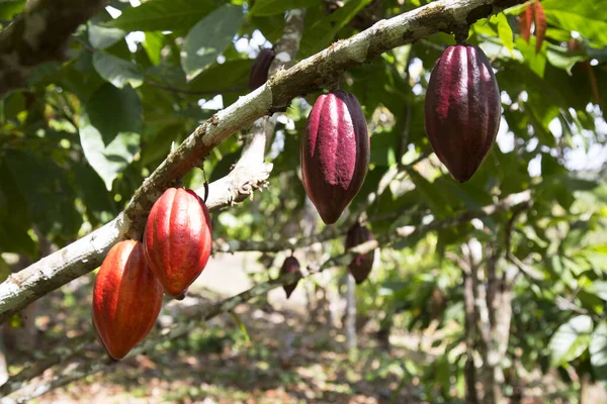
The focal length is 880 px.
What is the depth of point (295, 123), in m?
1.86
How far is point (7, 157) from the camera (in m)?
1.86
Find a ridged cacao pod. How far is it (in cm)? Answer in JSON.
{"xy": [462, 109], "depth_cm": 105.6}
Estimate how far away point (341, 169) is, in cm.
108.7
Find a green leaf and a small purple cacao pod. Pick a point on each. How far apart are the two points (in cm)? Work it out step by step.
Green leaf: pixel (111, 130), depth ≈ 149.5 cm
Small purple cacao pod: pixel (360, 260), depth ≈ 168.7 cm
Difference across the image ≈ 49.1 cm
Depth difference = 168.7 − 149.5 = 19.2 cm
Distance = √(difference across the image² + depth difference²) = √(49.1² + 19.2²) = 52.7 cm
